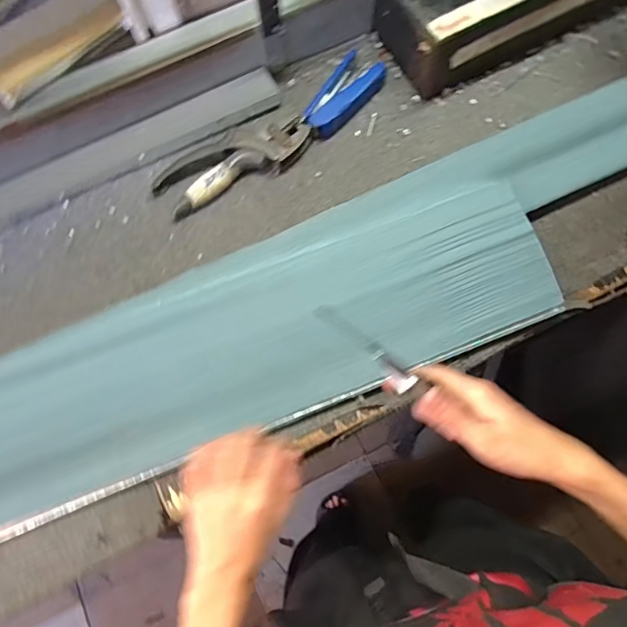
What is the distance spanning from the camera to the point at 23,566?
0.430 metres

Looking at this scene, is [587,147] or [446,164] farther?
[446,164]

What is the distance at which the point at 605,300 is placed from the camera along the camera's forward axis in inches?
19.64

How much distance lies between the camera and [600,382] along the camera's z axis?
69.2 cm

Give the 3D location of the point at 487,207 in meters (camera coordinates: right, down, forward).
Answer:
(0.171, -0.104, 0.488)

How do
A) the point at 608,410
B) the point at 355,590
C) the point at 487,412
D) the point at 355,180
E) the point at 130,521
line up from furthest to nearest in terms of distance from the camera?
the point at 608,410
the point at 355,180
the point at 355,590
the point at 130,521
the point at 487,412

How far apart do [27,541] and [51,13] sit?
0.587 meters

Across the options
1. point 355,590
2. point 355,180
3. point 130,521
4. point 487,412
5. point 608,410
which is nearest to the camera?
point 487,412

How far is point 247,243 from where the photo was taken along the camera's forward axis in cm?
52.9

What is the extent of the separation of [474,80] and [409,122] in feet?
0.316

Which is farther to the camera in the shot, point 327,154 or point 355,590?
point 327,154

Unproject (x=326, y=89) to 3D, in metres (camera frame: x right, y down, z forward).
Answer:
(0.015, -0.249, 0.555)

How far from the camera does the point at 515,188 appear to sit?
0.485m

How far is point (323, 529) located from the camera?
1.194 m

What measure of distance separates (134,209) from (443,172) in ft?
1.070

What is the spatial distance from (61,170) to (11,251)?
0.099 meters

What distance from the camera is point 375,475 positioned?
4.144ft

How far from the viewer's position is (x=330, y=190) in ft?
1.775

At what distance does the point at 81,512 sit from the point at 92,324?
0.172 m

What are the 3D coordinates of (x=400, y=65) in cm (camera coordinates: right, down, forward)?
(10.3, -29.3, 59.0)

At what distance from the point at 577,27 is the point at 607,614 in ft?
2.067

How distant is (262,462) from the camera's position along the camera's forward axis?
1.260 feet

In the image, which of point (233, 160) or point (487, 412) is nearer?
point (487, 412)
